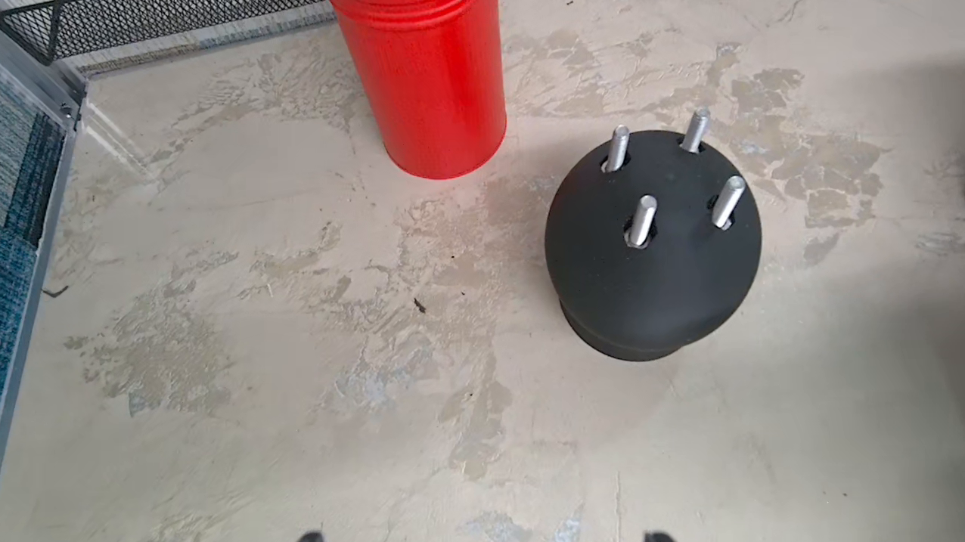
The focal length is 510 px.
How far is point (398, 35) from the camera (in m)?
0.293
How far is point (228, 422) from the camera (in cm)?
33.0
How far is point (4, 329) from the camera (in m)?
0.419
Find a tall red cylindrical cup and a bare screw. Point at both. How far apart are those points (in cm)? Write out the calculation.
Tall red cylindrical cup: at (420, 36), depth ≈ 29.5 cm
Bare screw: at (637, 235), depth ≈ 23.6 cm
Gap across the image ≈ 15.6 cm
Depth gap = 29.5 - 23.6 = 5.9 cm
Distance = √(gap across the image² + depth gap²) = √(15.6² + 5.9²) = 16.7 cm
